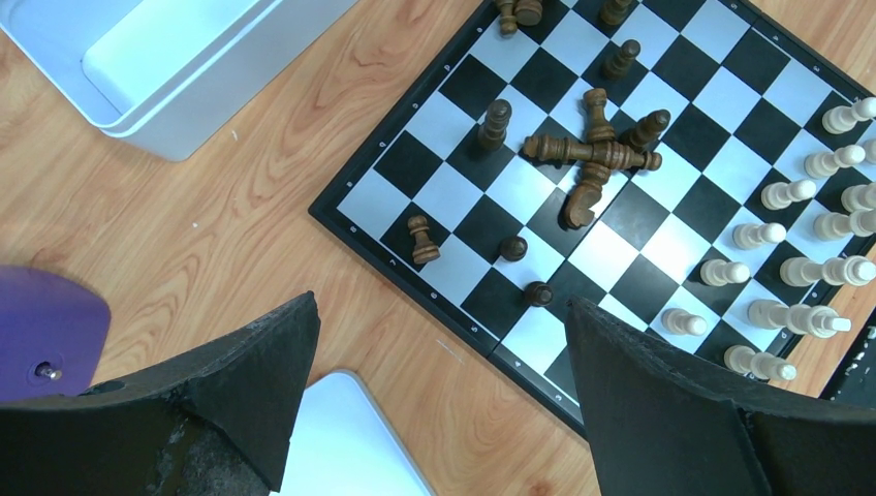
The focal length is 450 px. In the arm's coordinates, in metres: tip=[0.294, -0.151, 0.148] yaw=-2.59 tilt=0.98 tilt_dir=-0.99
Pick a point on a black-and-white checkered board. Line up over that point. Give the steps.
Black-and-white checkered board: pixel (743, 85)
Where the gripper would land: (451, 299)
Offset right in the image: about 0.182 m
Offset up in the image: about 0.134 m
Image right, in the arm's axes = (cos(yaw), sin(yaw)) = (cos(-2.59), sin(-2.59)) = (-0.852, -0.524)
Image up, in the arm's axes = (-sin(yaw), cos(yaw)) = (0.524, -0.852)
Move = offset right * image right + offset up * image up = 0.182 * (-0.852, -0.524) + 0.134 * (0.524, -0.852) = (-0.085, -0.210) m
Goal = tip + move = (0.294, -0.151) + (-0.085, -0.210) = (0.209, -0.361) m
Distance to move = sqrt((-0.085)^2 + (-0.210)^2) = 0.227 m
Lined up before the move (within 0.02 m)? 0.227 >= 0.02, so no
